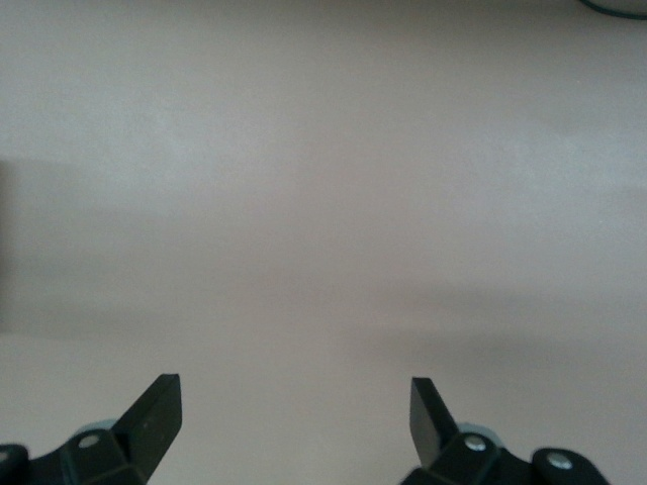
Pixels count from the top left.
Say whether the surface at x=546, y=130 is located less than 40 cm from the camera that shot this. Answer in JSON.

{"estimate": false}

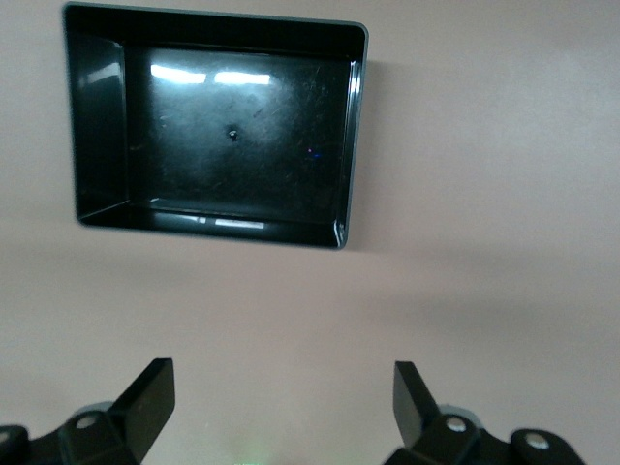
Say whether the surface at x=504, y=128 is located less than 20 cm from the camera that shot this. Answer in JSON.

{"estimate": false}

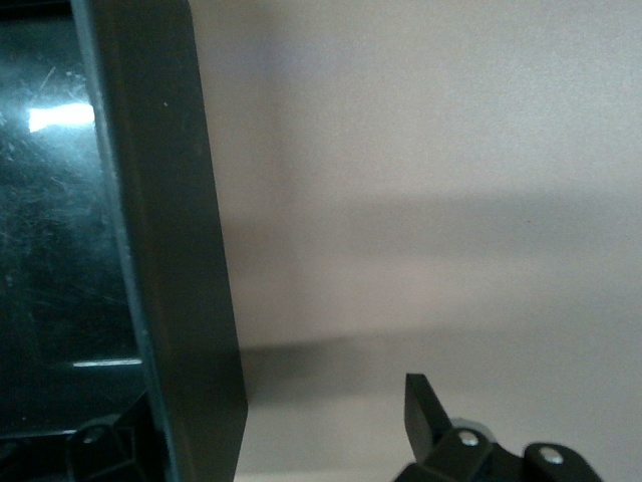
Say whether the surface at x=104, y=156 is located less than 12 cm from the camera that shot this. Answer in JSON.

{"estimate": true}

